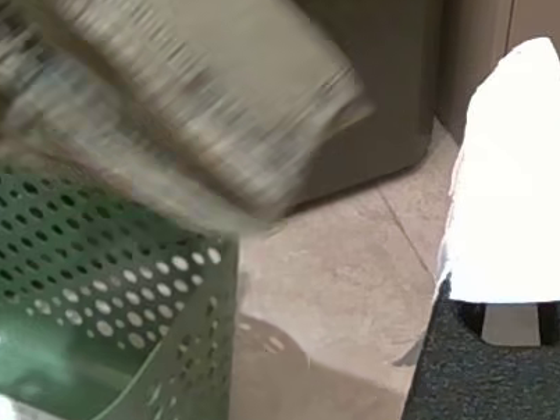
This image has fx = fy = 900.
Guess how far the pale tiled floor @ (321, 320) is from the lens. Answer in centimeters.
104.9 cm
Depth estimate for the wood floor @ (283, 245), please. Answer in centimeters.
I don't see the wood floor anywhere in the frame.
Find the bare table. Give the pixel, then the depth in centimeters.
I don't see the bare table anywhere in the frame.
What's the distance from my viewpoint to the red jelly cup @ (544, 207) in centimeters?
The camera can't see the red jelly cup from here.
